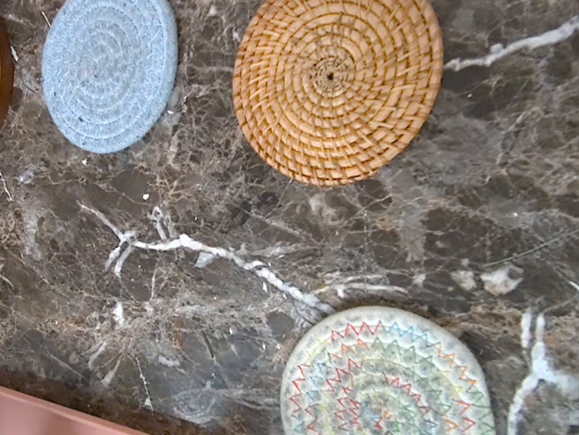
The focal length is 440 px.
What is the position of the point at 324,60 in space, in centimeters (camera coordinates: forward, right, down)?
(24.3, 1.6, -7.6)

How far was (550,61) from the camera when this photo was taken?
0.222m

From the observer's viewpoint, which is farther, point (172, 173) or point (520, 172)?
point (172, 173)

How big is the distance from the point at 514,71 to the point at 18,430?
385 millimetres

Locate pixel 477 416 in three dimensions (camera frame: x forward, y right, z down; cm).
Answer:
(22.4, 8.7, 8.9)

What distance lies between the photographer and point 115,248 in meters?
0.283

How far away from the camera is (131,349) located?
28.1 centimetres

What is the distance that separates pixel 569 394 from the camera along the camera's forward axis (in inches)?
8.72

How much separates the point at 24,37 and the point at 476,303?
13.08 inches

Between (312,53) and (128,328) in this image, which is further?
(128,328)

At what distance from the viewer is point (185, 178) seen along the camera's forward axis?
269 mm

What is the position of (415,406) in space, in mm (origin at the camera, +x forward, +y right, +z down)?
(231, 61, 89)

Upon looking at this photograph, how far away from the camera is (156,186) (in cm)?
27.5

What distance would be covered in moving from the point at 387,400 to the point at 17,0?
0.347 metres

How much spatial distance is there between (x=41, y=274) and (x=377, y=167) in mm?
242

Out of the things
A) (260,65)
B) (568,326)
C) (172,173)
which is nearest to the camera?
(568,326)

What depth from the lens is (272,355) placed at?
25.6 centimetres

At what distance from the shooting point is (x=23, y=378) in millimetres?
308

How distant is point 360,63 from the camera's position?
9.37 inches

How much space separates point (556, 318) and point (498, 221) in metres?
0.047

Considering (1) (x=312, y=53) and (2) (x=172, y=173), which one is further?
(2) (x=172, y=173)

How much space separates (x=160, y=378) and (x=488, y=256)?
19.9 centimetres

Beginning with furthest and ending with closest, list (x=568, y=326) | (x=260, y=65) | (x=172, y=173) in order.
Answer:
(x=172, y=173)
(x=260, y=65)
(x=568, y=326)
